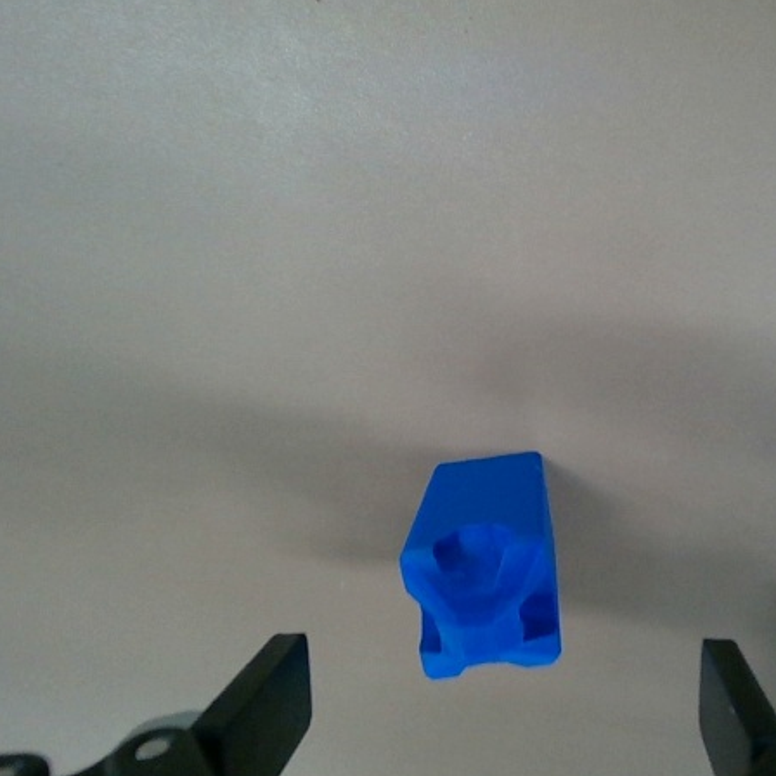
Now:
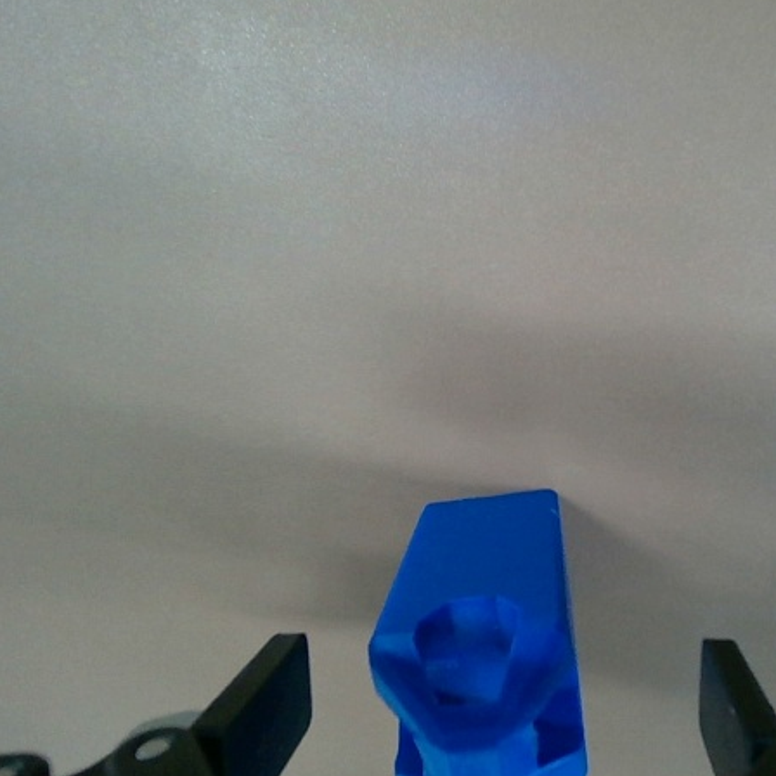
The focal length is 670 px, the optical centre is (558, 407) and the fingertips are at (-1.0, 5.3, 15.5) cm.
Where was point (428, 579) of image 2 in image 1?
[442, 514]
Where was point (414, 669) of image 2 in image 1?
[433, 573]
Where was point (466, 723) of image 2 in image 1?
[472, 606]
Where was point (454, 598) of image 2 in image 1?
[462, 526]
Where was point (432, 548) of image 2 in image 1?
[444, 493]
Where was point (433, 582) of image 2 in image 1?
[446, 517]
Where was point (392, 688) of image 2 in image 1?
[417, 584]
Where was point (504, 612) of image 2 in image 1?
[498, 535]
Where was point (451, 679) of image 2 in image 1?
[459, 584]
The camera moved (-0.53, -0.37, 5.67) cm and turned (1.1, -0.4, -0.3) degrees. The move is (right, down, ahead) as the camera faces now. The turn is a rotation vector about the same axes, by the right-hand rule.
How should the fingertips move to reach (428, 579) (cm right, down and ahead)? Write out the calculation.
Same point in image 1: (442, 514)
Lens distortion: small
Without the rotation = (442, 514) rotated by (-1.1, 0.4, 0.3) degrees = (446, 526)
Parallax in y = 526 - 579 = -53 px
Pixels from centre = 526 - 407 = 119 px
Depth = (focal length × move down - pixels from centre × move ahead) / parallax = (670 × (-0.37) - 119 × 5.67) / (-53) = (-247.9 - 674.73) / (-53) = -922.63 / (-53) = 17.4 cm
Right of the camera = (x - centre x) × depth / focal length = (428 - 558) × 17.4 / 670 = -3.4 cm
Down from the camera = (y - centre y) × depth / focal length = (579 - 407) × 17.4 / 670 = 4.5 cm
From the fingertips = (right, down, depth) - fingertips = (-3.4, 4.5, 17.4) - (-1.0, 5.3, 15.5) = (-2.4, -0.8, 1.9) cm
If I closed now, would that point be between the fingertips? no
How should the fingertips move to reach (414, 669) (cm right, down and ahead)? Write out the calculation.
Same point in image 1: (433, 573)
Lens distortion: small
Without the rotation = (433, 573) rotated by (-1.1, 0.4, 0.3) degrees = (436, 586)
Parallax in y = 586 - 669 = -83 px
Pixels from centre = 586 - 407 = 179 px
Depth = (focal length × move down - pixels from centre × move ahead) / parallax = (670 × (-0.37) - 179 × 5.67) / (-83) = (-247.9 - 1014.93) / (-83) = -1262.83 / (-83) = 15.2 cm
Right of the camera = (x - centre x) × depth / focal length = (414 - 558) × 15.2 / 670 = -3.3 cm
Down from the camera = (y - centre y) × depth / focal length = (669 - 407) × 15.2 / 670 = 5.9 cm
From the fingertips = (right, down, depth) - fingertips = (-3.3, 5.9, 15.2) - (-1.0, 5.3, 15.5) = (-2.3, 0.6, -0.3) cm
If I closed now, would that point be between the fingertips? maybe
